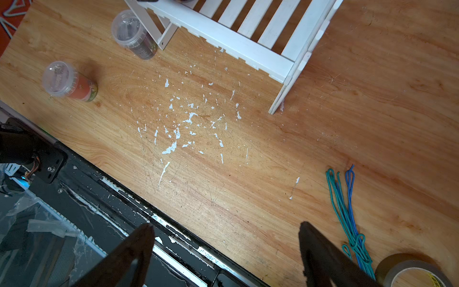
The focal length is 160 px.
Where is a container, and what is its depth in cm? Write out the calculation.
Pixel: (129, 33)
Edges: (121, 45), (144, 28)
Size in pixels = √((144 - 121)² + (45 - 28)²) = 29 px
True size ≈ 5.7 cm
Distance = focal length × true size / size in pixels = 160 × 5.7 / 29 = 31.4 cm
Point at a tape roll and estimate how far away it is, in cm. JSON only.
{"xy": [400, 262], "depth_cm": 25.3}
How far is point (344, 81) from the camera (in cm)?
31.2
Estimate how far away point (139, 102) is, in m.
0.37
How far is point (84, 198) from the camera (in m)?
0.36
